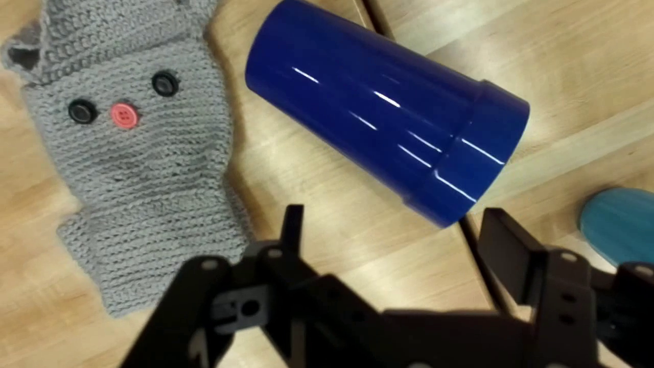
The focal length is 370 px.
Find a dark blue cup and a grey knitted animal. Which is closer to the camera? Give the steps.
Dark blue cup: pixel (378, 102), depth ≈ 19.0 cm
Grey knitted animal: pixel (148, 169), depth ≈ 27.7 cm
Comparison: 19.0 < 27.7
Closer to the camera: dark blue cup
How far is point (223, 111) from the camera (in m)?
0.264
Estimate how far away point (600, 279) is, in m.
0.117
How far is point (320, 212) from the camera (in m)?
0.308
